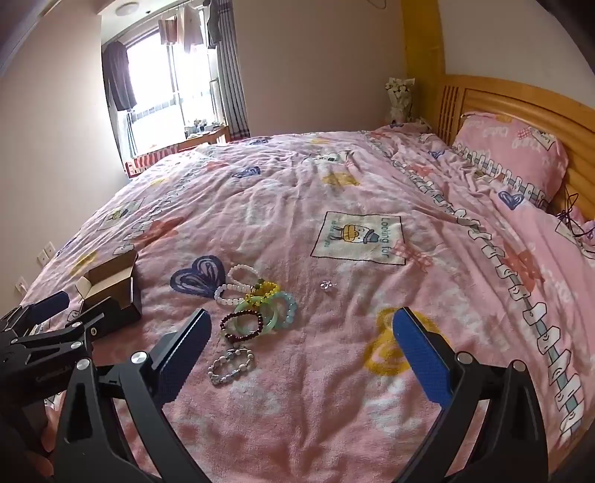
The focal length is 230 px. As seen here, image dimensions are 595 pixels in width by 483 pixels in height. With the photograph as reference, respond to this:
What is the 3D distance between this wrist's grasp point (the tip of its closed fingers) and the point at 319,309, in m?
0.231

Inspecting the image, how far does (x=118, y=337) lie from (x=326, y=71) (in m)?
2.159

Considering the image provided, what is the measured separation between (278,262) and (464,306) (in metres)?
0.347

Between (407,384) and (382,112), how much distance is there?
2.101 m

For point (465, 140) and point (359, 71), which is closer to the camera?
point (465, 140)

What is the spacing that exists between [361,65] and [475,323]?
2.105 metres

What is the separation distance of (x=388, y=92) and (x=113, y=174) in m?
2.650

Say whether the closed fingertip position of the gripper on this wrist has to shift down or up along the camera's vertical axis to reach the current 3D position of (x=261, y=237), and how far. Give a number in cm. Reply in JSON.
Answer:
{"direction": "up", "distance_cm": 5.3}

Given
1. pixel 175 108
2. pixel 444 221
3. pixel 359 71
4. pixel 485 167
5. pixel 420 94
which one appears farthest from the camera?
pixel 175 108

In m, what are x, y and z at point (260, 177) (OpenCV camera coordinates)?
(-0.144, -0.250, 0.812)

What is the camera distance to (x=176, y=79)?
78.79 inches

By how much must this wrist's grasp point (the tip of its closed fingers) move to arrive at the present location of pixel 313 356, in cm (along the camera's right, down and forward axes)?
(1.8, 11.5, 15.6)

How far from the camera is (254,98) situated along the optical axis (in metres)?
1.710

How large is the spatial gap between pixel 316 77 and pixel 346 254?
1.862m

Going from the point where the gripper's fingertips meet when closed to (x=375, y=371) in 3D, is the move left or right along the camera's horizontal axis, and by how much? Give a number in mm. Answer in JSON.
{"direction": "right", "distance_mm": 97}

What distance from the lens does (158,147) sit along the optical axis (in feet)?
6.525

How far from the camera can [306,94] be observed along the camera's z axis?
1680mm

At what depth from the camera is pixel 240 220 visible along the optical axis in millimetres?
569

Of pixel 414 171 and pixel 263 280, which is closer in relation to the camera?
pixel 263 280

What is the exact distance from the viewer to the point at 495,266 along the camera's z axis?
353 mm

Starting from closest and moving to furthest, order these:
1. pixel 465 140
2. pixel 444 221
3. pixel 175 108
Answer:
pixel 444 221, pixel 465 140, pixel 175 108

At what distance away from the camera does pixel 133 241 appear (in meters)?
0.532

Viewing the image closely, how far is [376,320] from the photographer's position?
314 millimetres

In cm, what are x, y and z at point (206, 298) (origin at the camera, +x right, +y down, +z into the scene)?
(-17.0, 9.6, 38.4)

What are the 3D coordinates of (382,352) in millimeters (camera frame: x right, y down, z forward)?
(112, 145, 273)

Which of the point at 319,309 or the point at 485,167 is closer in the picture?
the point at 319,309

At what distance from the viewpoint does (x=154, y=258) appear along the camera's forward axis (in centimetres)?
46.9
